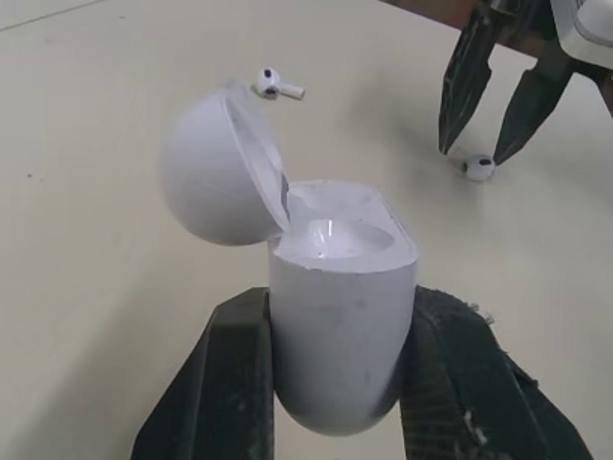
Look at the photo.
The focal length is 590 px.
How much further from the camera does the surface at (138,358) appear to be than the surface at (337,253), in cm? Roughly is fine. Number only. 9
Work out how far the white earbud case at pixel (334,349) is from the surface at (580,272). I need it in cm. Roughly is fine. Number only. 26
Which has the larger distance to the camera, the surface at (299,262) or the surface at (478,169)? surface at (478,169)
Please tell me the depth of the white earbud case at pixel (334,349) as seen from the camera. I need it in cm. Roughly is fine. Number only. 8
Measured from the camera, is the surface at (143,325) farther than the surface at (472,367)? yes
